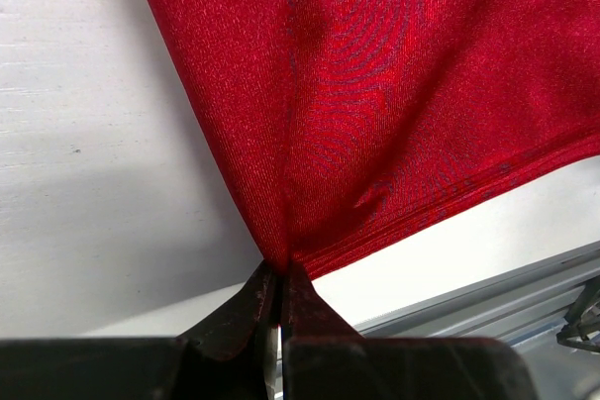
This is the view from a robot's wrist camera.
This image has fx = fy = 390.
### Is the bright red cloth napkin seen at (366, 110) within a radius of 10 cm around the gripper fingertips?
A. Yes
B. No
A

